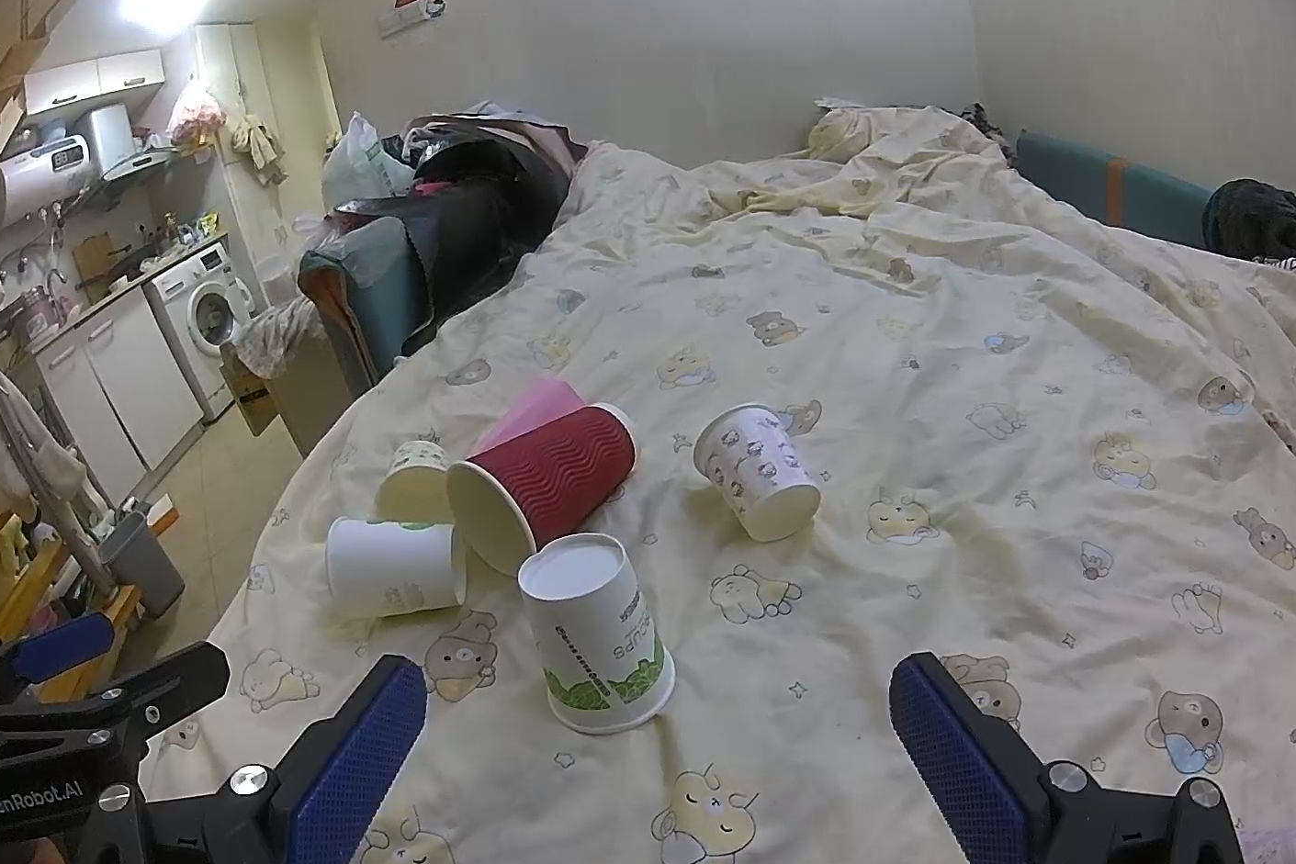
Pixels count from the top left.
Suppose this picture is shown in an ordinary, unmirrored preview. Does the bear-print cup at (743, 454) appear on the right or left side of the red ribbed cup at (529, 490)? Right
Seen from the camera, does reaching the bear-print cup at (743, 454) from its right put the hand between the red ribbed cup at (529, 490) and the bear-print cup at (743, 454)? No
